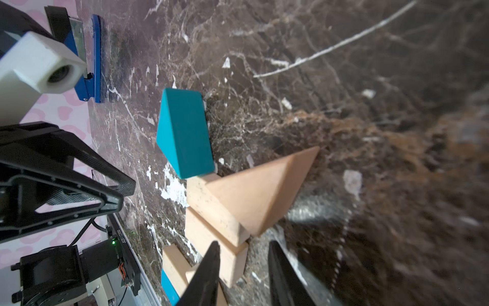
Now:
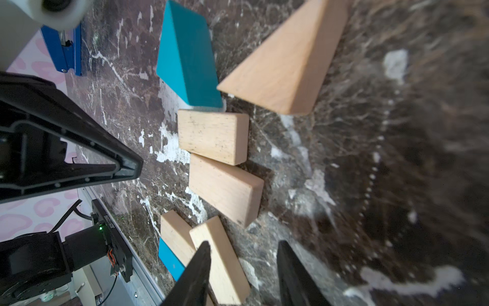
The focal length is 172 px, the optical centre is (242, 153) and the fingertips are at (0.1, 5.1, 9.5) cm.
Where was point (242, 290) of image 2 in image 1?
out of view
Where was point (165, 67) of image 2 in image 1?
[160, 139]
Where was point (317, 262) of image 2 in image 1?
out of view
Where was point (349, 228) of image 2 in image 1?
out of view
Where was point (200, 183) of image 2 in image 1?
[194, 236]
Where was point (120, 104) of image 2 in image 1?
[131, 138]
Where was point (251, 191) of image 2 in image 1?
[235, 258]
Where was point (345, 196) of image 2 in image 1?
[315, 281]
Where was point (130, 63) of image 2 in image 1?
[139, 106]
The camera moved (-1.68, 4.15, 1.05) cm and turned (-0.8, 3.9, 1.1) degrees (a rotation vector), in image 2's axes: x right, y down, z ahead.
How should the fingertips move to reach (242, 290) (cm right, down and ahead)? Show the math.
In image 1: out of view, so can't triangulate
Depth ≈ 12.7 cm
Right of the camera ≈ 0.0 cm
Down from the camera ≈ 9.5 cm
Offset = (right, down, depth) - fingertips = (0.0, 9.5, 12.7) - (0.1, 5.1, 9.5) = (-0.1, 4.4, 3.2) cm
Would closing now pinch that exact spot? no
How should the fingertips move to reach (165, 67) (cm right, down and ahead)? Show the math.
In image 1: (160, 139)
Lens distortion: small
Corrected for the turn = (160, 139) rotated by (0.8, -3.9, -1.1) degrees = (145, 138)
Shift in y = 138 - 67 = 71 px
Pixels from centre = 138 - 153 = -15 px
Depth = (focal length × move down - pixels from centre × move ahead) / shift = (172 × 4.15 - (-15) × 1.05) / 71 = (713.8 - (-15.75)) / 71 = 729.55 / 71 = 10.3 cm
Right of the camera ≈ -4.7 cm
Down from the camera ≈ -4.8 cm
Offset = (right, down, depth) - fingertips = (-4.7, -4.8, 10.3) - (0.1, 5.1, 9.5) = (-4.8, -9.9, 0.8) cm
Would closing now pinch that exact spot? no
